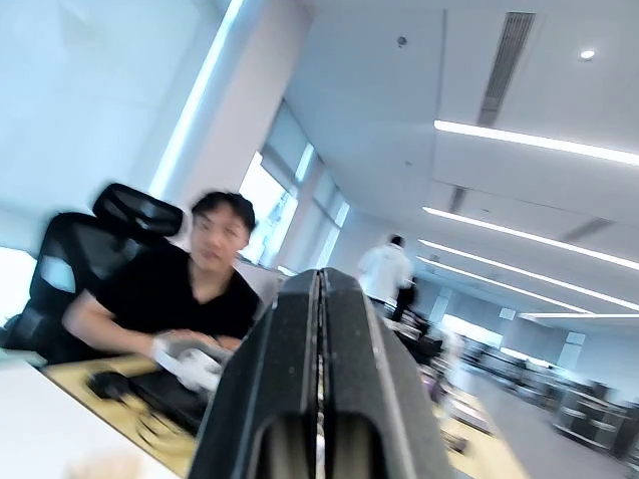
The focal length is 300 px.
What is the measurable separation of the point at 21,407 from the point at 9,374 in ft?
0.359

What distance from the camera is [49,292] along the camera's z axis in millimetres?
1031

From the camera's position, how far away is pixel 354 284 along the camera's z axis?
0.255ft

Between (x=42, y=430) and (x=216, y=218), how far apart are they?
571 mm

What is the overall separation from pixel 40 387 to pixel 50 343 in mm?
635

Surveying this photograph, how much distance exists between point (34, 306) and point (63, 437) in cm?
78.3

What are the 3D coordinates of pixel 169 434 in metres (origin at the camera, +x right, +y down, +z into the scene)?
(-0.282, 0.365, 0.550)

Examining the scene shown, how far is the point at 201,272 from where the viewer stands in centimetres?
91.4

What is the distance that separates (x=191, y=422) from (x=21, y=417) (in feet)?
0.871

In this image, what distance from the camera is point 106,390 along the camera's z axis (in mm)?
590

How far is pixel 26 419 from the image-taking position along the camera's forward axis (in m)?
0.448

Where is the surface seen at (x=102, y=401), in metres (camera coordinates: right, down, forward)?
(-0.423, 0.316, 0.577)

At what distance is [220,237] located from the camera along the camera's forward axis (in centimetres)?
87.2

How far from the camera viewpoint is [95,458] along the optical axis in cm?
43.0

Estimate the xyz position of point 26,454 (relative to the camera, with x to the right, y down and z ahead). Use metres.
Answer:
(-0.401, 0.293, 0.388)

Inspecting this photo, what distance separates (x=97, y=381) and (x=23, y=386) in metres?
0.117

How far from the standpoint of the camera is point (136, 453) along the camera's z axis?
0.470 metres

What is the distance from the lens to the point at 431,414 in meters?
0.056
